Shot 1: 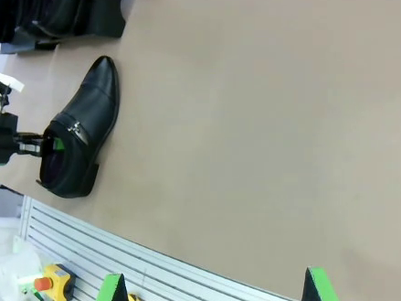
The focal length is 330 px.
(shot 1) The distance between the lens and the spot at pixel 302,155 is 43.2cm.
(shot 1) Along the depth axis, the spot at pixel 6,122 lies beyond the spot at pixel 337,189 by 6.4cm.
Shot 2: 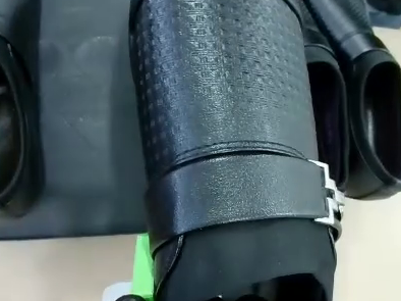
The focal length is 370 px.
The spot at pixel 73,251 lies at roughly 35.5cm from the camera.
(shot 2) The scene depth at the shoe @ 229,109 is 11.2cm.
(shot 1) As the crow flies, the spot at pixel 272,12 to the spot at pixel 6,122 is 45.2cm.
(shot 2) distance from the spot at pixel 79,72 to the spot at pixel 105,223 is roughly 13.4cm
